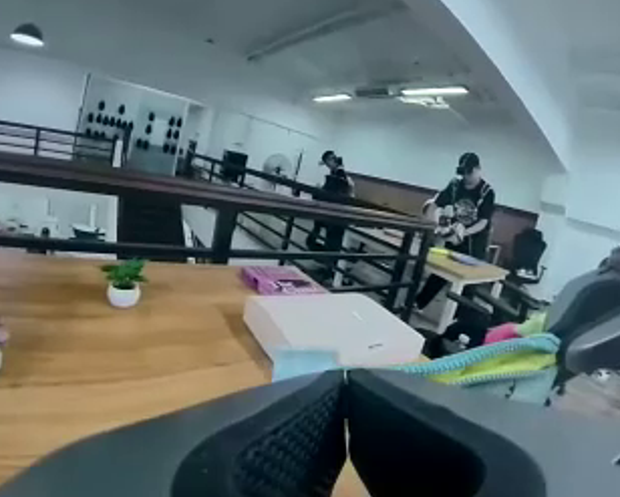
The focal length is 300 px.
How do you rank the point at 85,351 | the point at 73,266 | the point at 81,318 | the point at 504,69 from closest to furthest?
1. the point at 85,351
2. the point at 81,318
3. the point at 73,266
4. the point at 504,69

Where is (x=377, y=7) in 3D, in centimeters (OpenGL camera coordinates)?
(76.6, 289.9, -294.2)

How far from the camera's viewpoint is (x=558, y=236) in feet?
12.469

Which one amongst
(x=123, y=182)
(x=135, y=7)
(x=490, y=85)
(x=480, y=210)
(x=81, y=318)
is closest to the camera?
(x=81, y=318)

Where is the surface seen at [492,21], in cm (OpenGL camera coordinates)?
(118.6, 149.6, -147.5)

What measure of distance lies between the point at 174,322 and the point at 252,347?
0.162 metres

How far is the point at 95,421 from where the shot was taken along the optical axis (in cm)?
31.5

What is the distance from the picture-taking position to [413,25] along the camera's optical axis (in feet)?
10.515

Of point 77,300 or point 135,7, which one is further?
point 135,7

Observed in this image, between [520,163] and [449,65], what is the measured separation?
6.525ft

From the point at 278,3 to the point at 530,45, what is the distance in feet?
10.954

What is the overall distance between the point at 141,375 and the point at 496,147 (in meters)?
5.578

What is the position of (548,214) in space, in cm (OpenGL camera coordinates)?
(369.2, 47.5, -389.2)

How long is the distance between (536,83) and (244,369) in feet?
10.455

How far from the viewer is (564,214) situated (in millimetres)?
3680

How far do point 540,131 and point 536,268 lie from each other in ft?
7.897

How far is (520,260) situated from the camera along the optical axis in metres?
4.126

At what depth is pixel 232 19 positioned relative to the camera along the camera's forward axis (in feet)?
13.606

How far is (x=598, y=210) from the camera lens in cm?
327.3

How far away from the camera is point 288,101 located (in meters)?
5.748

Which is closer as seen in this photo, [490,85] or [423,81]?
[490,85]

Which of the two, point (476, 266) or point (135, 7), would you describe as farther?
point (135, 7)

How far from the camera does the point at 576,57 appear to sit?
2.560m
